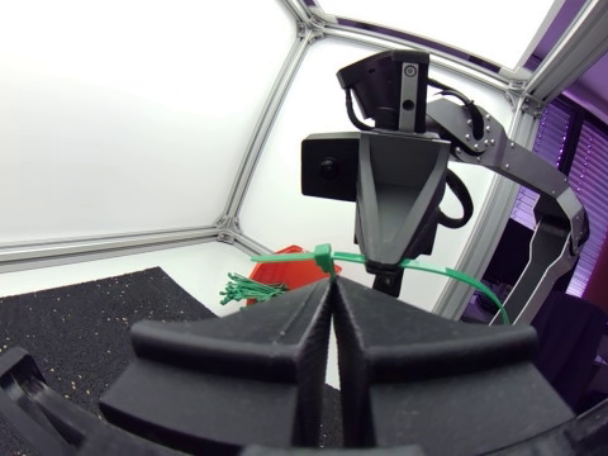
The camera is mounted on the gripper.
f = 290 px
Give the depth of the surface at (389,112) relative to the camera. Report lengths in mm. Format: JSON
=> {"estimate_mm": 149}
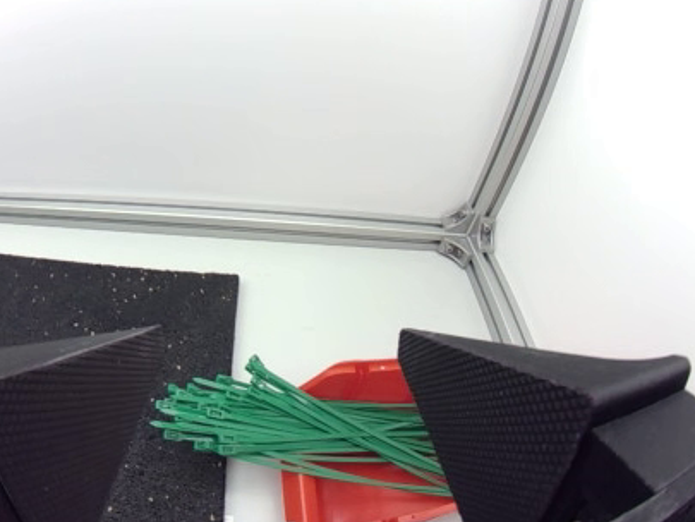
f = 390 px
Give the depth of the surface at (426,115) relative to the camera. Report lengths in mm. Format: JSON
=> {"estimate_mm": 504}
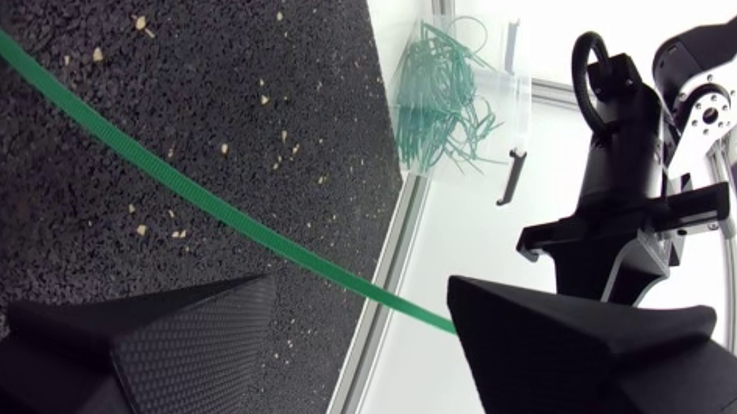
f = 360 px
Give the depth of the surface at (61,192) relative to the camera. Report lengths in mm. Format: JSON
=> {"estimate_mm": 83}
